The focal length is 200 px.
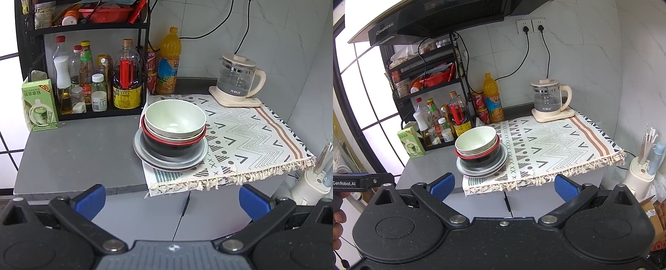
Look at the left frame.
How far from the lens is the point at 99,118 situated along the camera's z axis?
665 mm

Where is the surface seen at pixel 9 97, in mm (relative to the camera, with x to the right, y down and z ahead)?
(-717, -172, 712)

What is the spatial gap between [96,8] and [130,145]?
40.8cm

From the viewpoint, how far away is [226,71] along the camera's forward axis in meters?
0.769

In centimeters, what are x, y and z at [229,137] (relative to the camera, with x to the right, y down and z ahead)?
(20.9, 0.7, 65.9)

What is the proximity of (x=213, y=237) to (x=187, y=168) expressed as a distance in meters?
0.715

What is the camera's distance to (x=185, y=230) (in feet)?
2.573

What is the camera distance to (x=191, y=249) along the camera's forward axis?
0.187 ft

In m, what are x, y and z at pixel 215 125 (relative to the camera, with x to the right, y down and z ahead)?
(0.171, -0.033, 0.700)

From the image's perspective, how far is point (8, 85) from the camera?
679 millimetres

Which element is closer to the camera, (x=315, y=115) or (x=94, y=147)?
(x=94, y=147)

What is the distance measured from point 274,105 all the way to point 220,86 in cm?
61.0

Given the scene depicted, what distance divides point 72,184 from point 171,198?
0.933 ft

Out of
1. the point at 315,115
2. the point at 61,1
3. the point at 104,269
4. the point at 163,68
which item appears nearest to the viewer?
the point at 104,269

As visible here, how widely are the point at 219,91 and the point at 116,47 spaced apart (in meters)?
0.461

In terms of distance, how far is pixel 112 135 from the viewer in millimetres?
608

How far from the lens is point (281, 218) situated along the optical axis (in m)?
0.071

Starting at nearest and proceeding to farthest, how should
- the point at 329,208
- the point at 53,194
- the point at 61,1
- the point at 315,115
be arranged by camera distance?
the point at 329,208 → the point at 53,194 → the point at 61,1 → the point at 315,115

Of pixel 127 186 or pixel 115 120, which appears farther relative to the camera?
pixel 115 120

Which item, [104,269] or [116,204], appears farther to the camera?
[116,204]

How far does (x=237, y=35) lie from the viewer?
818 millimetres

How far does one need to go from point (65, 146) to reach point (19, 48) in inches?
18.82

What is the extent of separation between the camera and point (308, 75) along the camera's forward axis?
1.096m
